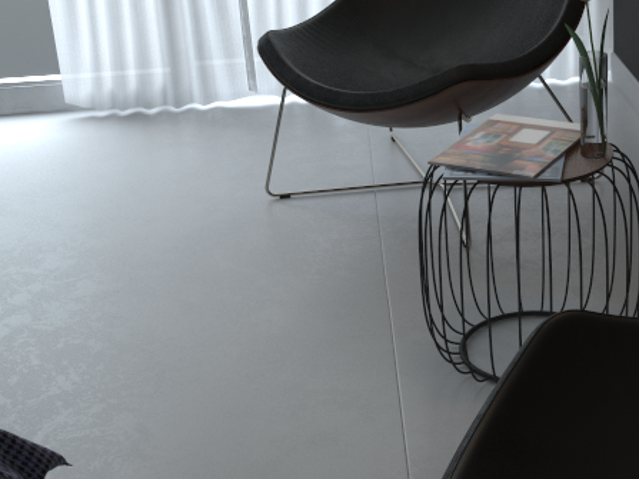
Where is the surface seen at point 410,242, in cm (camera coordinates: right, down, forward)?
(23, 1, 315)

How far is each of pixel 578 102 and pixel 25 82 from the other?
184 cm

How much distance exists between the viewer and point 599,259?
296 centimetres

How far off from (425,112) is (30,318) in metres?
1.02

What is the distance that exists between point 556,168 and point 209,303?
0.96 metres

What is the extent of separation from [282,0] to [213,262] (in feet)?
4.34

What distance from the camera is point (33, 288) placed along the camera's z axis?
3093 mm

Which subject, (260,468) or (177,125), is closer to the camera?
(260,468)

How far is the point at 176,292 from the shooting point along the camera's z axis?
3.00 m

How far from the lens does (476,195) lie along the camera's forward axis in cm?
339

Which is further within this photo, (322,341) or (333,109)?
(333,109)

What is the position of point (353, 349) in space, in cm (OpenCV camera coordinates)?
(7, 23, 267)

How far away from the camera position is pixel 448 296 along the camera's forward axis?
9.36ft

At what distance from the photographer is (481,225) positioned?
3.21 m

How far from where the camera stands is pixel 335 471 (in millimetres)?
2270

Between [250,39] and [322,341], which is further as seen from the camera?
[250,39]

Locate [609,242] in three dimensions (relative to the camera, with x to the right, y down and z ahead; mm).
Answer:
(710, 8, 3043)

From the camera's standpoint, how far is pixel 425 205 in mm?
3360

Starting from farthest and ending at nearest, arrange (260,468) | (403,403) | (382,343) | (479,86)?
(479,86)
(382,343)
(403,403)
(260,468)

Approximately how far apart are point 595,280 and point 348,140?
4.02 ft

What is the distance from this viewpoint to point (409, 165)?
3646 mm

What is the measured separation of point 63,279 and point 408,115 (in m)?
0.91

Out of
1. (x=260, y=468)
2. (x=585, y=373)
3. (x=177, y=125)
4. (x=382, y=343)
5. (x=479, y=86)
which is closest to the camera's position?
(x=585, y=373)
